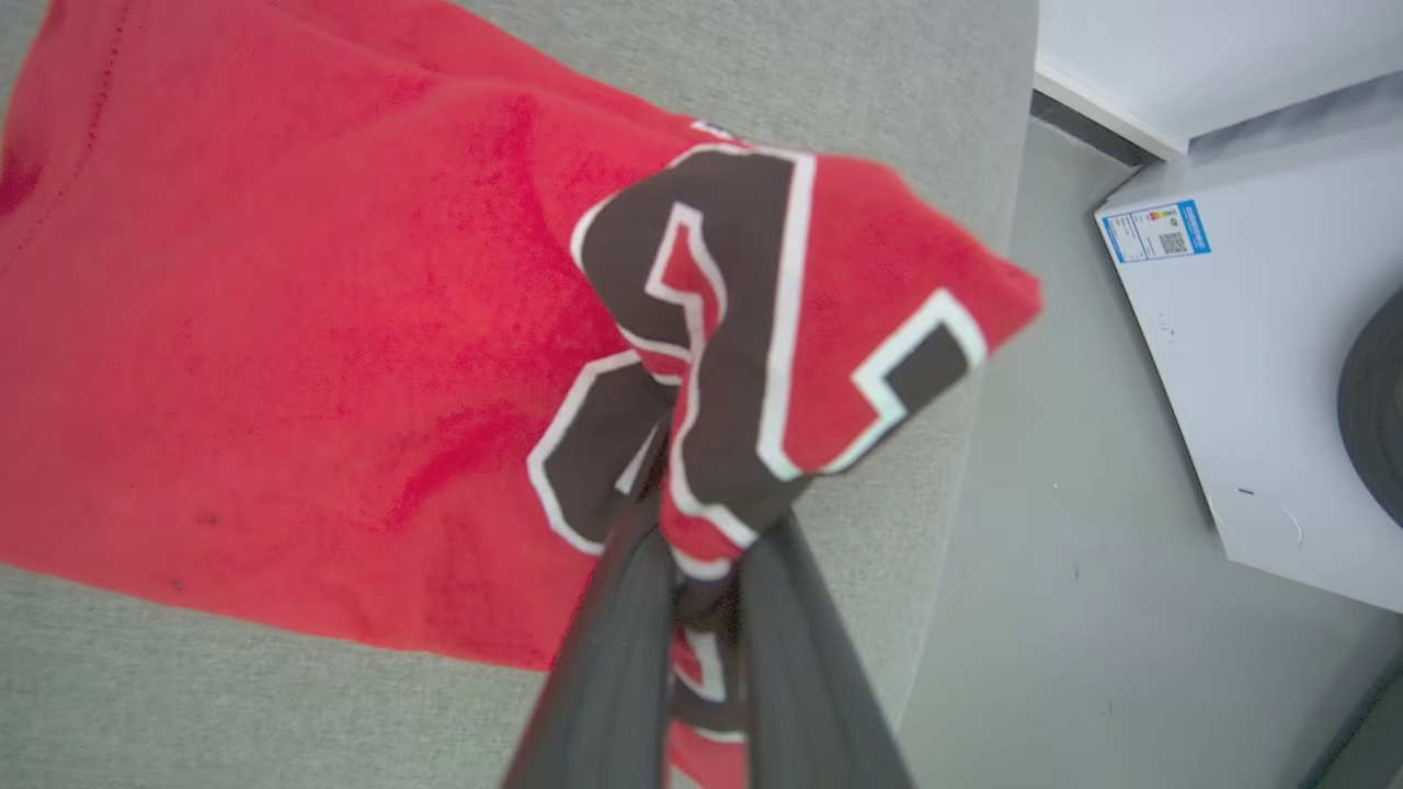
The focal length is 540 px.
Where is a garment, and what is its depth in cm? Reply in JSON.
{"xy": [275, 330], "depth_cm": 14.7}
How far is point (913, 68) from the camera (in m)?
0.21
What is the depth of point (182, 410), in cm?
14.3
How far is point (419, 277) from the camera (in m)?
0.15
